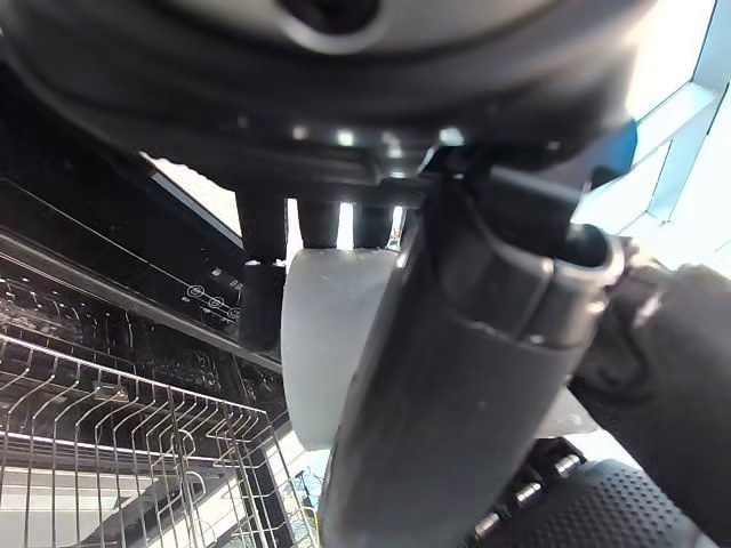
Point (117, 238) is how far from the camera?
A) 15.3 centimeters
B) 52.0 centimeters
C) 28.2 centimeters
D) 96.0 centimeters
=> C
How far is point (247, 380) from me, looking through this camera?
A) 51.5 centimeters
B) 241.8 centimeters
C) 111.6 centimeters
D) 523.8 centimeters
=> A
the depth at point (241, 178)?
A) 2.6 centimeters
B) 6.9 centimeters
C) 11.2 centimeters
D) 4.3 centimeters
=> B
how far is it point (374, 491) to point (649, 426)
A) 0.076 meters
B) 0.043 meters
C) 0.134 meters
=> A
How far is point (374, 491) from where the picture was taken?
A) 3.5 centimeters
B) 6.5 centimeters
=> B
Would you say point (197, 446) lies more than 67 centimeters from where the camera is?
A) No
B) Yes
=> A
